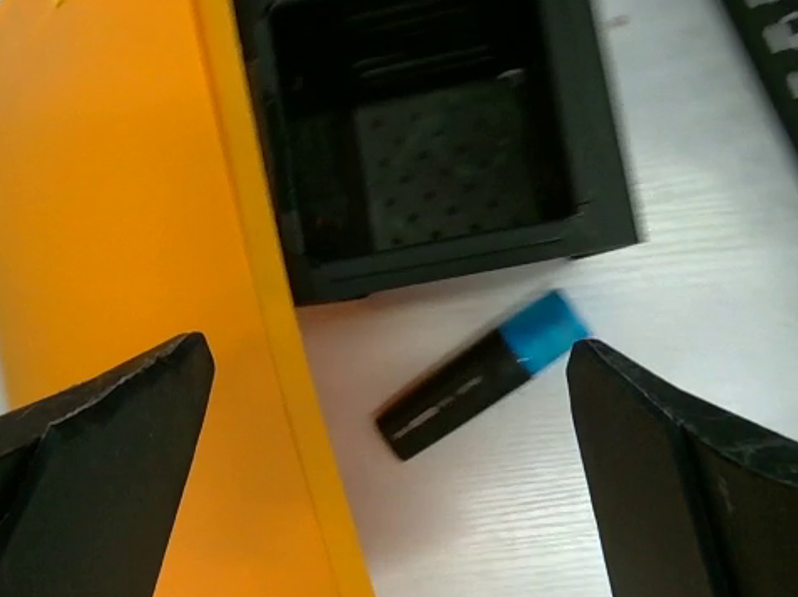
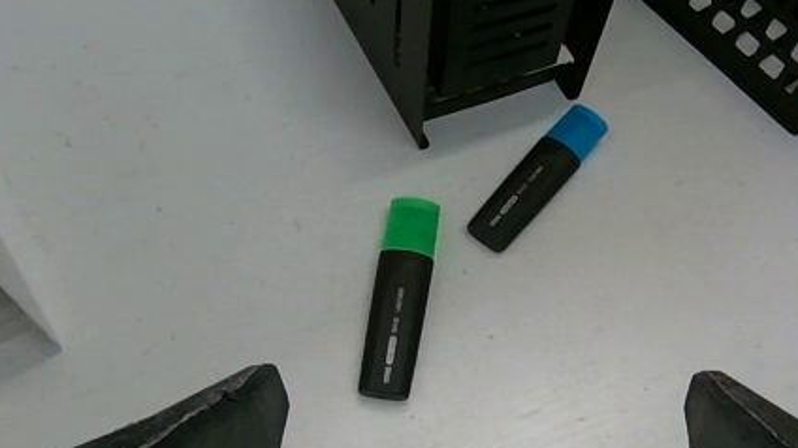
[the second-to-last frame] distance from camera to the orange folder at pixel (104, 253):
22.8 centimetres
